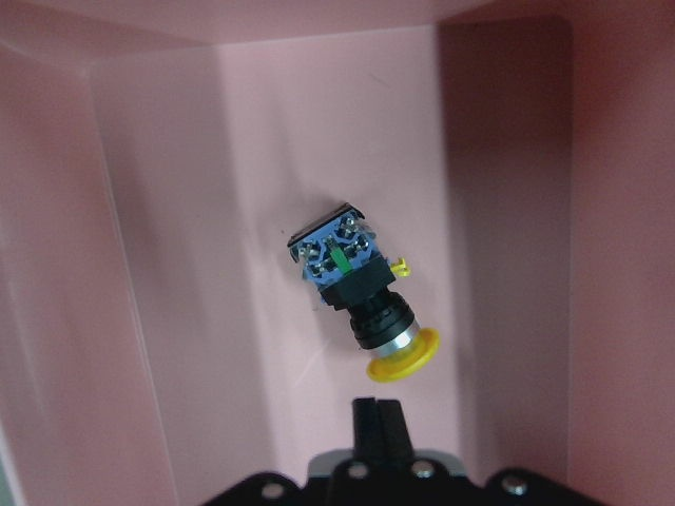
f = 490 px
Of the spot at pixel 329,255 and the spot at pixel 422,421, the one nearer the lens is the spot at pixel 329,255.
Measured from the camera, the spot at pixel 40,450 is 0.159 m away.
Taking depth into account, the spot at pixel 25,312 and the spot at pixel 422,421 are 0.193 m apart.
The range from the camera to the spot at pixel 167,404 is 0.250 m.
